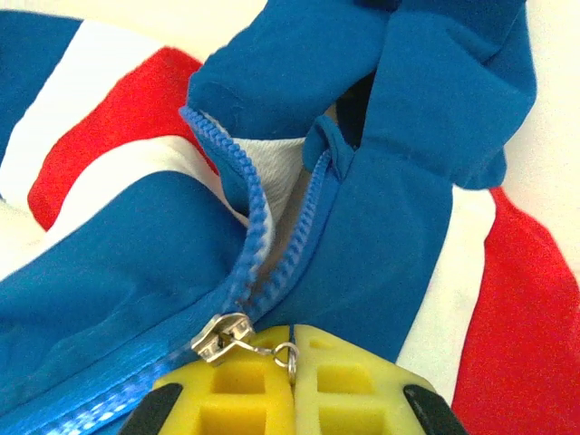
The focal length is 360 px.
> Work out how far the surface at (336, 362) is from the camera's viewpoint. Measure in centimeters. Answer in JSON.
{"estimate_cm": 7.2}
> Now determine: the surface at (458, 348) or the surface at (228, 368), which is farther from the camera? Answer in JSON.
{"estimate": "surface at (458, 348)"}
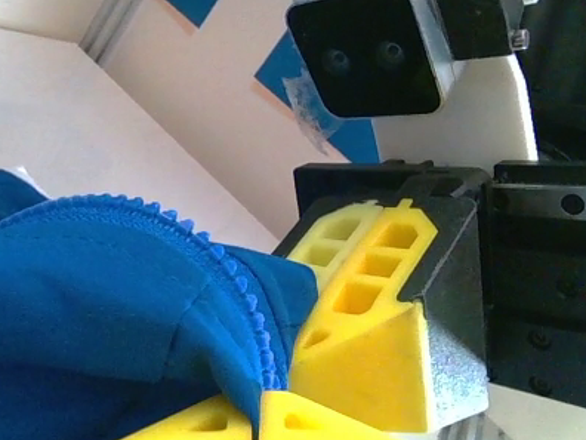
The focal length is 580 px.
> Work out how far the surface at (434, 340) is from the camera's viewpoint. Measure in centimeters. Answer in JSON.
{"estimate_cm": 13.7}
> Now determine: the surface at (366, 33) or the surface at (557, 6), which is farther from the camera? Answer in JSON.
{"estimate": "surface at (557, 6)"}
